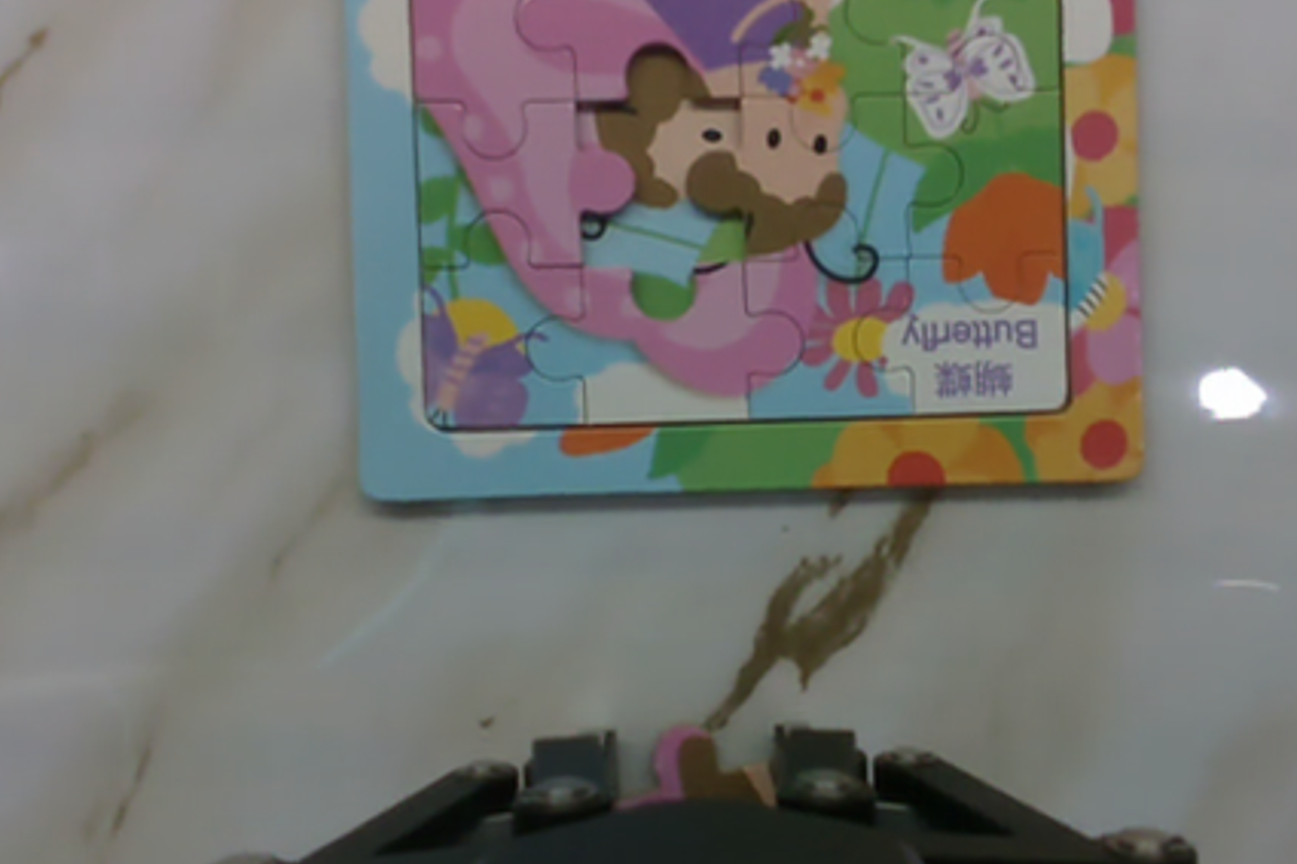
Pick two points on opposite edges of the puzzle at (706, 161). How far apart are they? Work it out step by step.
Actual span: about 14.7 cm
Opposite edges: (357, 170), (1138, 152)
Span in pixels = sqrt((1138 - 357)^2 + (170 - 152)^2) = 781 px
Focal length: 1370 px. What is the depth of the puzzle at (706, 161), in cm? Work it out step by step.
Distance = focal length * actual span / span in pixels = 1370 * 14.7 / 781 = 25.8 cm
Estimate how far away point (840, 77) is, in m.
0.260
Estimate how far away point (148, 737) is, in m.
0.260
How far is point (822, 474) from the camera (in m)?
0.260
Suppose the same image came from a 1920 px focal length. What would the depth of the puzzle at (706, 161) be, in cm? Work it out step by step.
Distance = focal length * actual span / span in pixels = 1920 * 14.7 / 781 = 36.1 cm
